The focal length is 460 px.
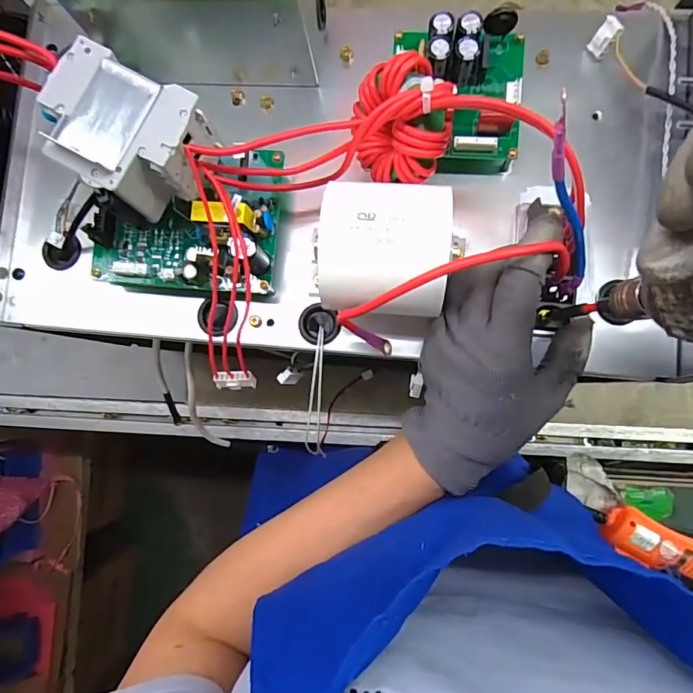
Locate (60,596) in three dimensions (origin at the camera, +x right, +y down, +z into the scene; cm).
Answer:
(-57.0, 49.8, 91.4)

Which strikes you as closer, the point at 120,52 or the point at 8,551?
the point at 120,52

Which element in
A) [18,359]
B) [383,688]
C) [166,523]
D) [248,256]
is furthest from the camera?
[166,523]

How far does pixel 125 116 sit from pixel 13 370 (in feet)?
1.706

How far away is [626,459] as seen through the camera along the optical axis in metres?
0.534

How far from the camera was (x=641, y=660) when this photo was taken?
194mm

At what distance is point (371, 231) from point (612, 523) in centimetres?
43.0

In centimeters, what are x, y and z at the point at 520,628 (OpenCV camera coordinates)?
(8.1, 13.0, 21.3)

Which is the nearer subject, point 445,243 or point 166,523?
point 445,243

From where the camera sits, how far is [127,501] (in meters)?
1.263

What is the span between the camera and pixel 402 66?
0.830ft

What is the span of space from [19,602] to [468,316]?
1.122 metres

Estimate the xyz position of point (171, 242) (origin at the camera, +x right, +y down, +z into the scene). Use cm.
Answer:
(-12.2, -7.2, 32.0)

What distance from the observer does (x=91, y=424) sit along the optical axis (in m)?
0.603

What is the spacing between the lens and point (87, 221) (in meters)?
0.311

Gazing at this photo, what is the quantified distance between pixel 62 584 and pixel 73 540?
83 mm

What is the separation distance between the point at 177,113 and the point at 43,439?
33.27 inches

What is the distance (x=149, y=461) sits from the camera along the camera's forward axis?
1298 mm

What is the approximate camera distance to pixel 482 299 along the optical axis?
0.824ft

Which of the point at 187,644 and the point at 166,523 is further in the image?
the point at 166,523

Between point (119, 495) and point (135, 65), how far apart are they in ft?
3.888

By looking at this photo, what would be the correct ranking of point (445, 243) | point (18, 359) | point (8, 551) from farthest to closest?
1. point (8, 551)
2. point (18, 359)
3. point (445, 243)

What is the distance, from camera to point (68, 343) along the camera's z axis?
0.606m
